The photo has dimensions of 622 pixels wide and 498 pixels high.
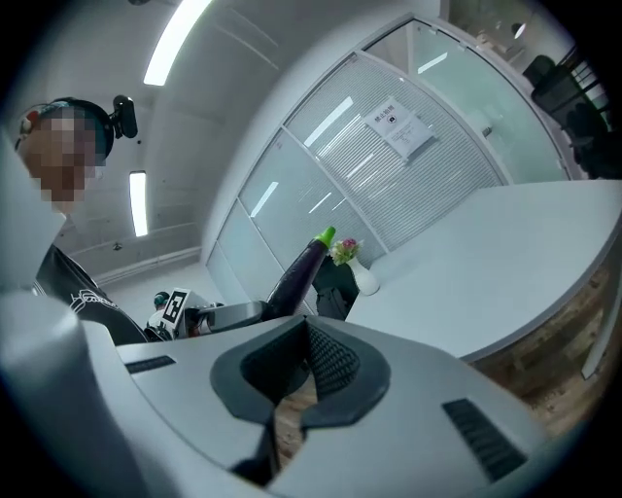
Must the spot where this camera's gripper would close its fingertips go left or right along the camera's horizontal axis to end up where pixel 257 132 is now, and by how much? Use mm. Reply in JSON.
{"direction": "left", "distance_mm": 657}

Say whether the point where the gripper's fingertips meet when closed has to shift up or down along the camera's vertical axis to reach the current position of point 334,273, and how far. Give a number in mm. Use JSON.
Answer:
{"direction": "down", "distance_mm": 180}

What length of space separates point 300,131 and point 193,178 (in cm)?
251.7

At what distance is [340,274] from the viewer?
120.8 cm

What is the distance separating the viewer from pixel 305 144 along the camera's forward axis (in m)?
1.25

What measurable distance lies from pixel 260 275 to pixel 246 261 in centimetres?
35.0

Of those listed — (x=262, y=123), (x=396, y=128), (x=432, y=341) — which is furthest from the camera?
(x=262, y=123)

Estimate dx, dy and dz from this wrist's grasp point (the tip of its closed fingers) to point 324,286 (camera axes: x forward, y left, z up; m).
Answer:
(1.244, -0.135, -0.318)

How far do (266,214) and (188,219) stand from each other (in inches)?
113.22

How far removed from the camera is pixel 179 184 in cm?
219.2

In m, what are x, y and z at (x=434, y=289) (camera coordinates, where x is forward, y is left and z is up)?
(0.374, -0.395, -0.134)

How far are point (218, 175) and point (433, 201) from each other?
111.56 inches

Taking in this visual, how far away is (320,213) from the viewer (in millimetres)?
1362

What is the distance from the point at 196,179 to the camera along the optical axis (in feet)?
7.88

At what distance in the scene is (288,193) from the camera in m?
1.49

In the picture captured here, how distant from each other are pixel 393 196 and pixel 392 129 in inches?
20.94

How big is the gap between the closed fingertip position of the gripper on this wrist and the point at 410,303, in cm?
47.2

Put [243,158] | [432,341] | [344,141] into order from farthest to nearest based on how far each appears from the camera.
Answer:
[243,158], [344,141], [432,341]

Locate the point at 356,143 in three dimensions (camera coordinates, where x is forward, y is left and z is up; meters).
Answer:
(1.032, -0.376, 0.854)

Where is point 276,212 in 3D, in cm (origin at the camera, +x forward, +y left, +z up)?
(162.5, 38.9, 39.5)

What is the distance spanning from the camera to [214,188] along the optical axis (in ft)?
7.15

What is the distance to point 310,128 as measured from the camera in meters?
1.18

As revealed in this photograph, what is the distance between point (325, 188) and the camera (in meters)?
1.27

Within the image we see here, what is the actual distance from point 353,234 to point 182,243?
401.6cm

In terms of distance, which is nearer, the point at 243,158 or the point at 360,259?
the point at 360,259

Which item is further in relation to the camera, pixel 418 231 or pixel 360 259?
pixel 360 259
